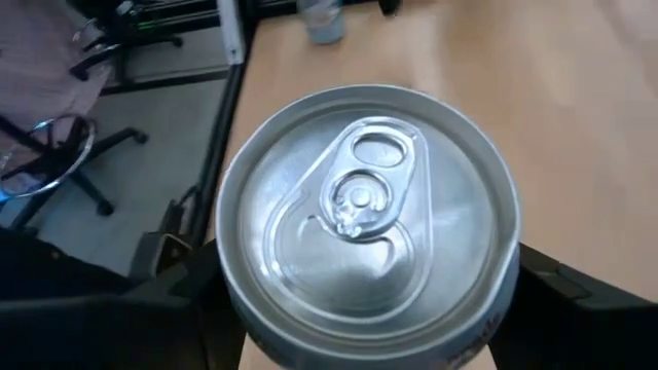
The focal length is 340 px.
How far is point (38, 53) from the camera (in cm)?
172.6
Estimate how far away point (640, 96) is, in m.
0.340
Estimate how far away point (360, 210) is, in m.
0.075
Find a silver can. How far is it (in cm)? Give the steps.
Position in the image: (368, 214)
Edge pixels: (216, 227), (519, 227)
Size in the image = 519 - 216 = 303 px
Real size ≈ 6.7 cm
Distance = focal length * real size / size in the image = 340 * 6.7 / 303 = 7.5 cm
